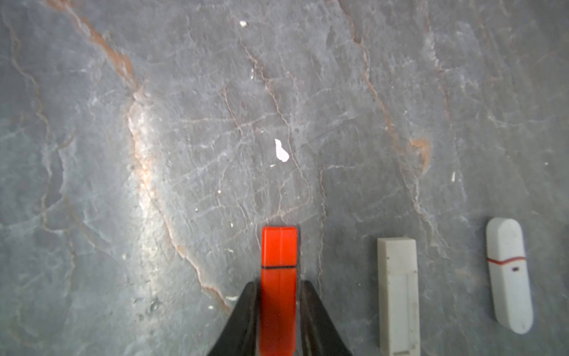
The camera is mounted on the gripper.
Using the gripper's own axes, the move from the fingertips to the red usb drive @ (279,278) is 0 mm left, 9 mm up and 1 mm back.
